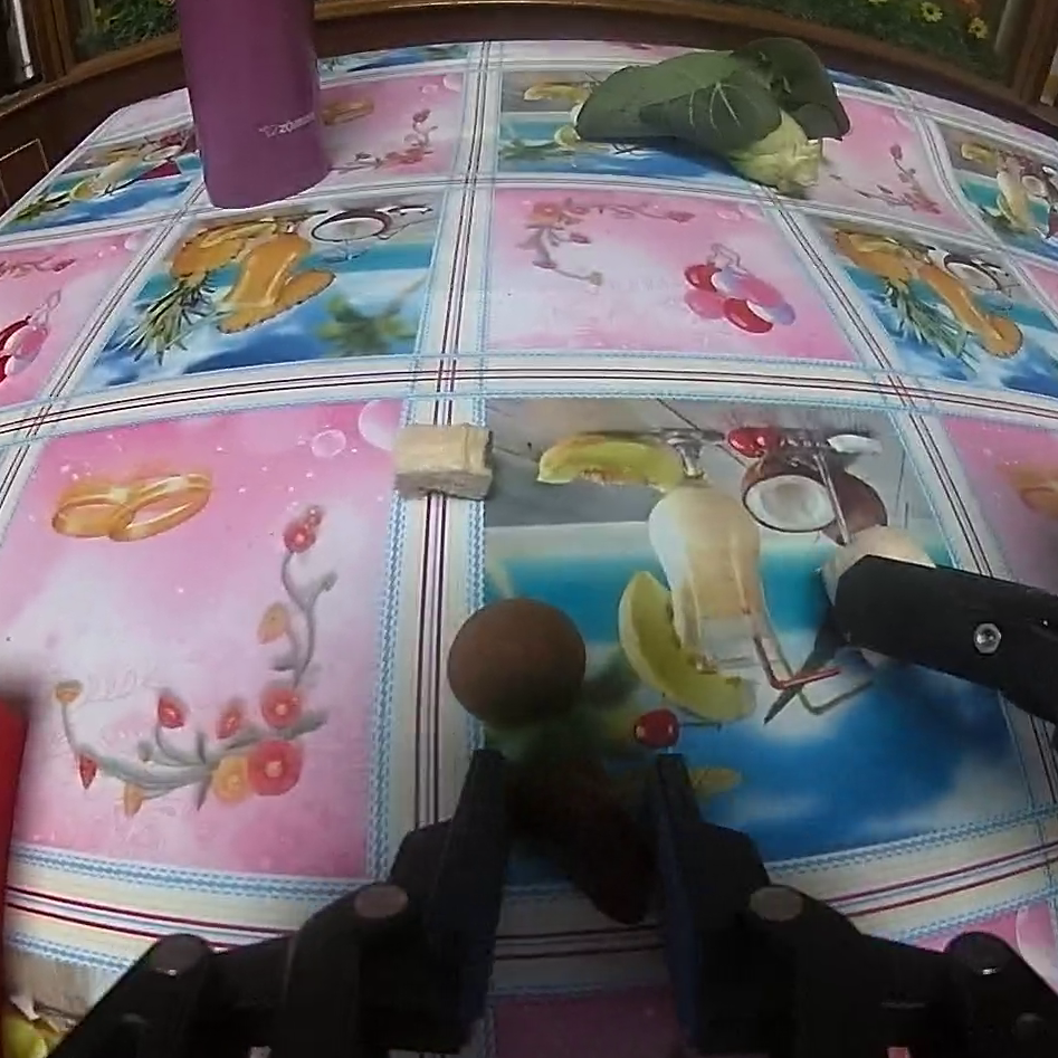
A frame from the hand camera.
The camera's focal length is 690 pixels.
[request] Width of the small pale block seen at 444,460 please.
[reply] I'd say 1.6 centimetres.
[request] What's the length of the vector from the leafy green vegetable seen at 709,103 to the small pale block seen at 444,460?
[reply] Approximately 26.4 centimetres.
[request] Depth reading at the dark red fruit seen at 587,835?
[reply] It's 12.0 centimetres away.
[request] The leafy green vegetable seen at 709,103 or the tablecloth seen at 196,566: which one is farther away from the camera?
[reply] Looks like the leafy green vegetable.
[request] From the camera, how far is the brown ball seen at 516,661?
[reply] About 12.5 centimetres.
